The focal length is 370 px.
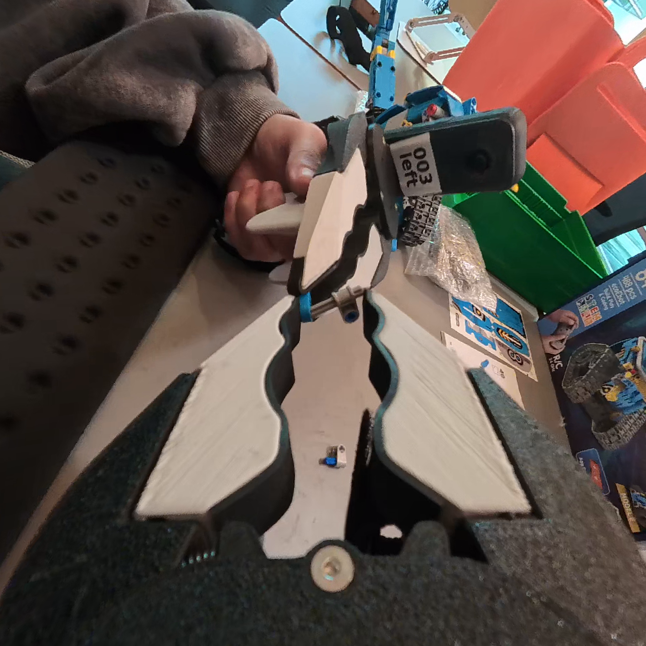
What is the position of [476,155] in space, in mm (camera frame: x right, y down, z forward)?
(93, -101, 223)

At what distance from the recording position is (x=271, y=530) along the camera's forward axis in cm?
21.3

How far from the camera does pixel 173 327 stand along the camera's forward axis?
242 mm

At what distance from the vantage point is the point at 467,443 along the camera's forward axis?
0.07 metres

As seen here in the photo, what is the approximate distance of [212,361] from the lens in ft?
0.32

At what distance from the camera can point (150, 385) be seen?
21.6cm

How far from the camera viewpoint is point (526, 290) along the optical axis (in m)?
0.59

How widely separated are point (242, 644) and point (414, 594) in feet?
0.07

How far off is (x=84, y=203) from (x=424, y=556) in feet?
0.84

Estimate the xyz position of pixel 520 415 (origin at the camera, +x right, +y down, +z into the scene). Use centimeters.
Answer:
(4.4, 2.1, 7.9)

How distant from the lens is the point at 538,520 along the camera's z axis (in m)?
0.06

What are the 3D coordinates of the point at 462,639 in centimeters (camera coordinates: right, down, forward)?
(1.7, 3.9, 4.3)

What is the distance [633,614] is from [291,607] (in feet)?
0.15

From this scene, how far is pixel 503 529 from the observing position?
5.8 cm

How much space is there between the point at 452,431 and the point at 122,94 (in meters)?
0.27

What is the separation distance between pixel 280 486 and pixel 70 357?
0.16 m

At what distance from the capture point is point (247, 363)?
9.7 centimetres

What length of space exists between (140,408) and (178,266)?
0.313 ft
